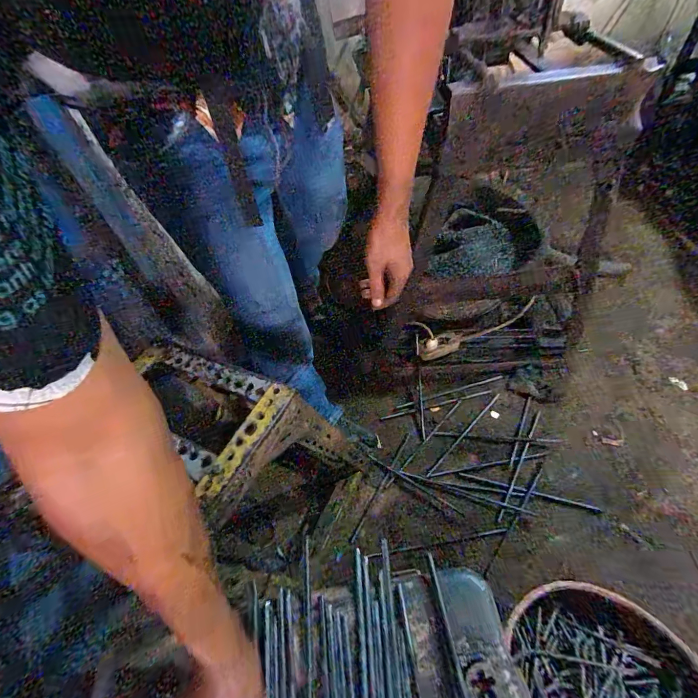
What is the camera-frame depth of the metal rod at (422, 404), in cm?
101.3
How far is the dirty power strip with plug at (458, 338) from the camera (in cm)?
109.4
